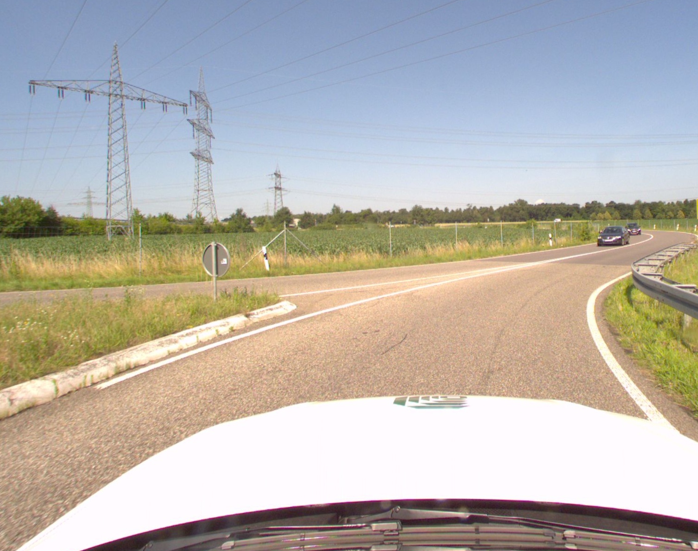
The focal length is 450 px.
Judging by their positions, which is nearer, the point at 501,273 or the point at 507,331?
the point at 507,331

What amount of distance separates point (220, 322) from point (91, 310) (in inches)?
70.9

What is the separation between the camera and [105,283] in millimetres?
14902

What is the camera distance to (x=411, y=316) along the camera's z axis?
7823mm

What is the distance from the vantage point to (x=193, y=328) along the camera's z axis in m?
6.91

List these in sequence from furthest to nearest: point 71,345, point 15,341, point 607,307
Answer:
1. point 607,307
2. point 71,345
3. point 15,341

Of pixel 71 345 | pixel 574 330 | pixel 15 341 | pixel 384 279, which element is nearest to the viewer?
pixel 15 341

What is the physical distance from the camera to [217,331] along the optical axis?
6.93 m

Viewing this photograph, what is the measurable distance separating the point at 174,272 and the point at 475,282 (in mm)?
10362

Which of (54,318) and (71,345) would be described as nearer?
(71,345)

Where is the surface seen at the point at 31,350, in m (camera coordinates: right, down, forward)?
(-3.12, 0.71, 5.29)

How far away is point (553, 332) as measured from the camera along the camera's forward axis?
6.29 meters

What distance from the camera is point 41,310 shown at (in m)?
7.92

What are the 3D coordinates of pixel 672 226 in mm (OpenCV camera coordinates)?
(52333, -7343, 64901)

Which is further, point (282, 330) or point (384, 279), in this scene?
point (384, 279)

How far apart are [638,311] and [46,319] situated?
8879mm

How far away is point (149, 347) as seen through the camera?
19.6 feet

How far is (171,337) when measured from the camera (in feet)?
21.0

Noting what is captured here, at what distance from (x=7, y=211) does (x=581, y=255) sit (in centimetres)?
9775

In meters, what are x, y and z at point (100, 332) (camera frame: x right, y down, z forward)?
(-2.85, 0.63, 6.04)

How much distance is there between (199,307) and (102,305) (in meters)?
1.50

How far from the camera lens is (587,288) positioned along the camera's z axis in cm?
1071

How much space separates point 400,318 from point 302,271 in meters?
9.93
